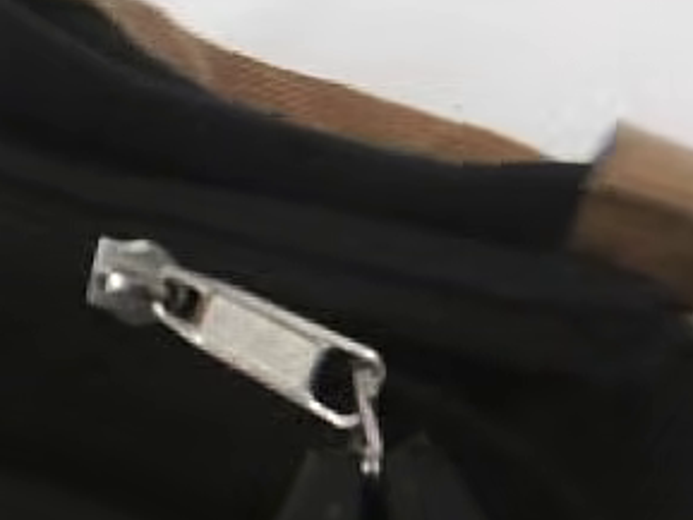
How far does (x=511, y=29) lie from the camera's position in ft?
1.132

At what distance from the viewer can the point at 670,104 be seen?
33.1 centimetres

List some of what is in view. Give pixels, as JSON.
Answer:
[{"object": "zipper", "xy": [231, 334]}]

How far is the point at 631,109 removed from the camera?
33.2 centimetres

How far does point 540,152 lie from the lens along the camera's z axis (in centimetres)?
32.6

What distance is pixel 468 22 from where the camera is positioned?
0.348m

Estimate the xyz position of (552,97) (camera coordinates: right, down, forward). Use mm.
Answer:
(59, -46, 336)

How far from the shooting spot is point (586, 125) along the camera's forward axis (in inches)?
13.05

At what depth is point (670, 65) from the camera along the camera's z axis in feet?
1.101

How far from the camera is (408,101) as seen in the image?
1.115 ft
